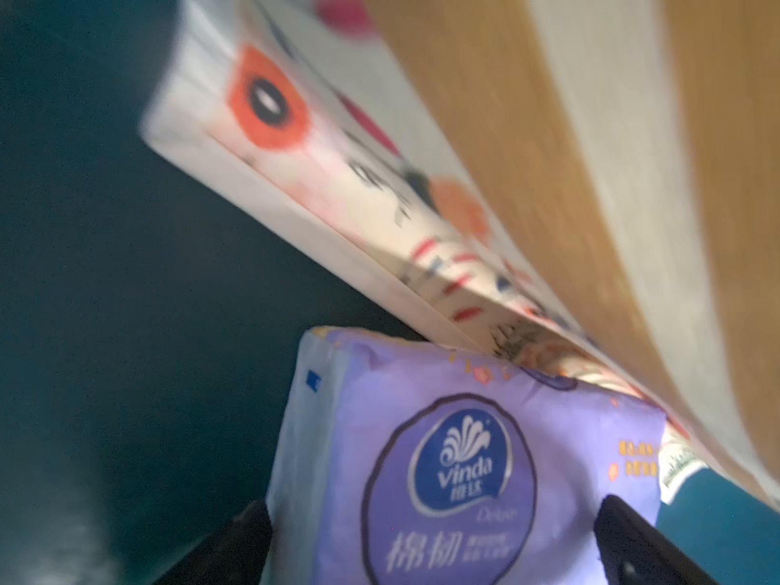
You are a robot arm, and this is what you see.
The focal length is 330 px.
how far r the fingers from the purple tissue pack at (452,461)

22 millimetres

